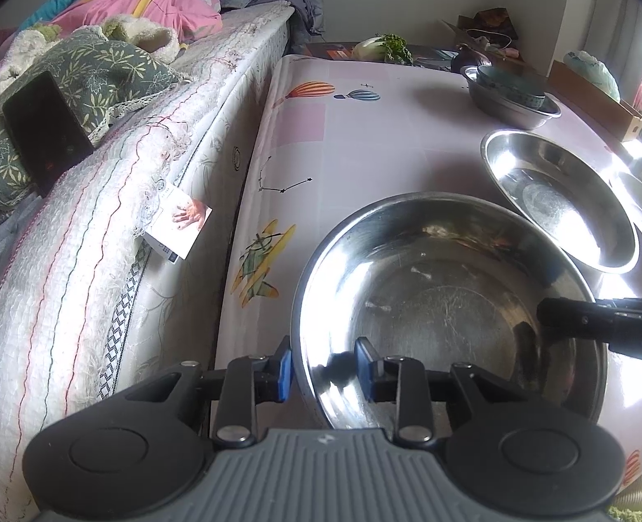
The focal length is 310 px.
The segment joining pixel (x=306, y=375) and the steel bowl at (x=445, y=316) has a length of 0.101 m.
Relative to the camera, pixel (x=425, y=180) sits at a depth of 0.264 m.
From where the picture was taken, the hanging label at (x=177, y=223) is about 0.235 m away.
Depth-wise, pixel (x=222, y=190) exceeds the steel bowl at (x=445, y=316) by 0.252 m.
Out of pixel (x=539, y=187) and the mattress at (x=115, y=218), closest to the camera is the mattress at (x=115, y=218).
